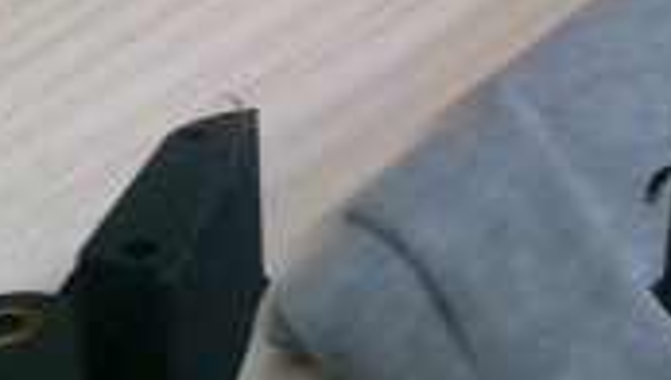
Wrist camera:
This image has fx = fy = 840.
The depth of the spot at pixel [44, 354] is seven centimetres.
The depth of the spot at pixel [180, 184] is nine centimetres.
The depth of the spot at pixel [595, 292] is fourteen centimetres.
The depth of the spot at pixel [141, 118] is sixteen centimetres.
The depth of the spot at pixel [67, 230] is fifteen centimetres.
The depth of the spot at pixel [626, 370] is thirteen centimetres.
